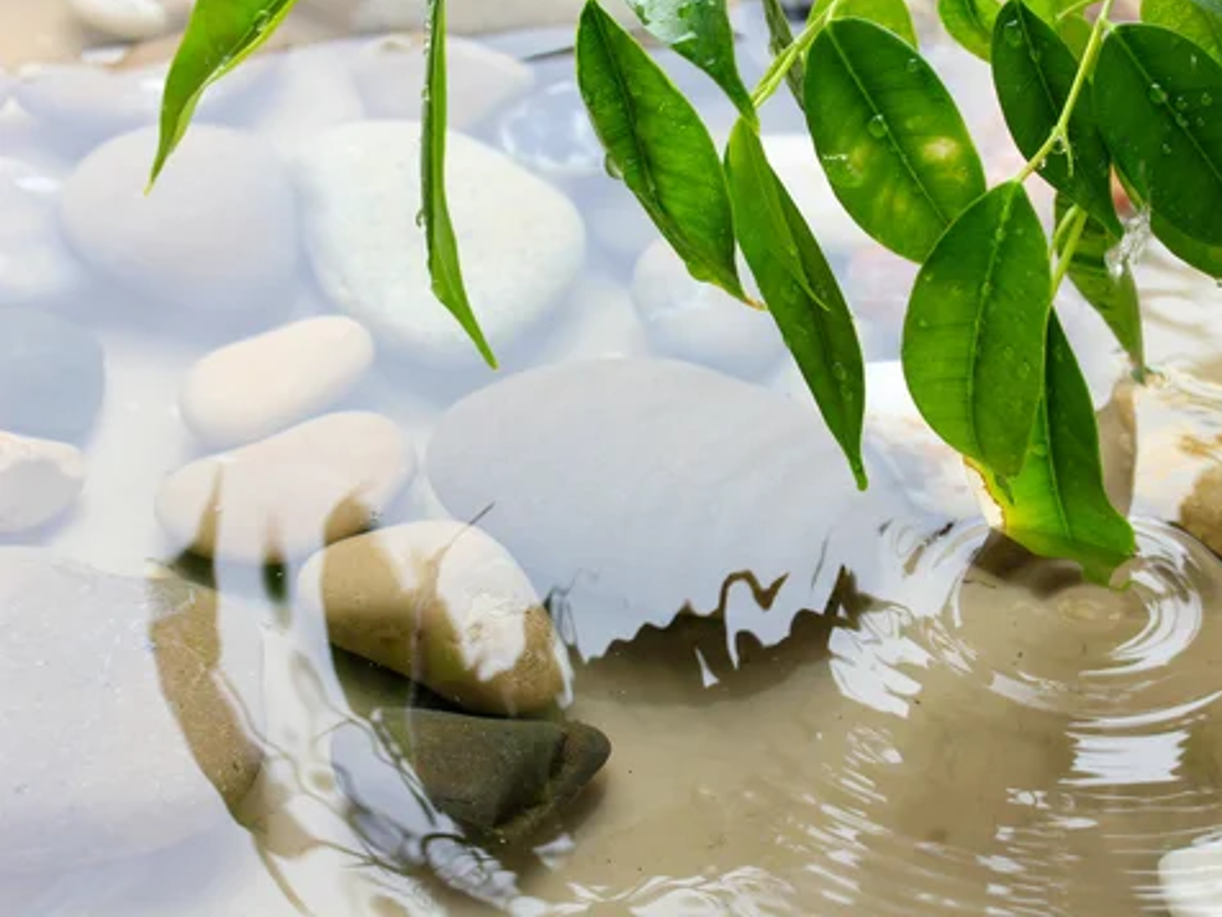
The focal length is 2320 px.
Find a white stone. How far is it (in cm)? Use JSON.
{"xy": [394, 247], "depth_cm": 60.7}
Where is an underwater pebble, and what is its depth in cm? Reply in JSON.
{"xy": [658, 494], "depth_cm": 53.7}
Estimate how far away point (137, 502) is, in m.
0.54
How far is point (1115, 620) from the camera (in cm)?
51.1
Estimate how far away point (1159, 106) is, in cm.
35.6
